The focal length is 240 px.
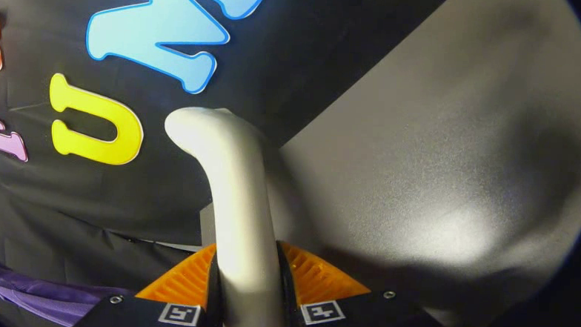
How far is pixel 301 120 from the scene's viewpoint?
1.927 ft

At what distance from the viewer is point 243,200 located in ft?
0.403

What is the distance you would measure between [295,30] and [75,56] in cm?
46.7

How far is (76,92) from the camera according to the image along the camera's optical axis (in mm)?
374

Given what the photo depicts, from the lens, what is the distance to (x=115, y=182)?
1.996 feet

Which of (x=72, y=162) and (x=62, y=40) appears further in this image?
(x=72, y=162)

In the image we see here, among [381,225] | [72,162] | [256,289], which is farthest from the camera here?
[72,162]

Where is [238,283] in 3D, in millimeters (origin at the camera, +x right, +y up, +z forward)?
(-22, -67, 101)

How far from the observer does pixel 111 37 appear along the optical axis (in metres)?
0.307

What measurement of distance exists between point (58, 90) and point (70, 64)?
0.096 m

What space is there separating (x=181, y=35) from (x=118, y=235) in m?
0.842

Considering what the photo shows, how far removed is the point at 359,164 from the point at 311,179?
4.6cm

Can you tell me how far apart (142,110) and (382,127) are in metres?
0.520

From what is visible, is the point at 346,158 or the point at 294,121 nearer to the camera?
the point at 346,158

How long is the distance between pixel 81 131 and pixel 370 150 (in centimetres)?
67.7

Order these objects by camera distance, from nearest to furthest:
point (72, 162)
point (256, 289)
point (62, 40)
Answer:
point (256, 289) < point (62, 40) < point (72, 162)

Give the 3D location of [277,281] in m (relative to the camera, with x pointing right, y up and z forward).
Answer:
(-0.004, -0.067, 0.107)

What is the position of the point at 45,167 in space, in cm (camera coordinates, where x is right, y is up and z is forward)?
(-84.1, -5.2, 52.4)

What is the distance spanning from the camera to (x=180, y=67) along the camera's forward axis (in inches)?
16.11

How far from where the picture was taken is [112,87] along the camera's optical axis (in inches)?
15.72

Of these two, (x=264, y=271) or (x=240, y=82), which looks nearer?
(x=264, y=271)

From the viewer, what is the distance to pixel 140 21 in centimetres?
30.2

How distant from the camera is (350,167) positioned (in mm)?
170
